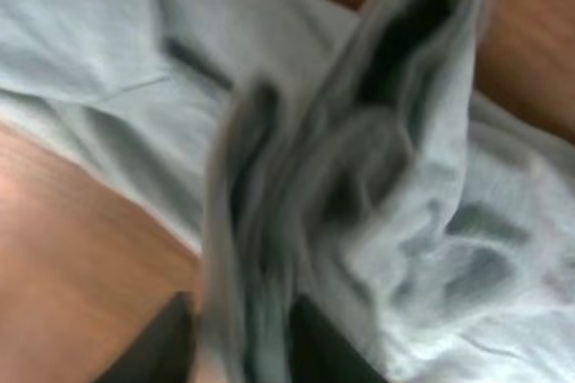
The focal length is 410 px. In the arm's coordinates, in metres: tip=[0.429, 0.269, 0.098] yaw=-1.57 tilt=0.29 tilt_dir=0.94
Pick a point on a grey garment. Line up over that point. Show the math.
Grey garment: pixel (388, 209)
Where the gripper would land: (284, 199)
Offset right in the image ~ 0.042 m
Offset up in the image ~ -0.002 m
Image right, in the arm's axes = (cos(yaw), sin(yaw)) = (cos(-1.57), sin(-1.57)) = (0.001, -1.000)
Image up, in the arm's axes = (-sin(yaw), cos(yaw)) = (1.000, 0.001)
Move = offset right * image right + offset up * image up = 0.042 * (0.001, -1.000) + (-0.002) * (1.000, 0.001) = (-0.002, -0.042) m
Target = tip + move = (0.429, 0.269) + (-0.002, -0.042) = (0.427, 0.227) m
Length of the move = sqrt((-0.002)**2 + (-0.042)**2) = 0.042 m
Lined up before moving (within 0.02 m)? 0.042 >= 0.02, so no
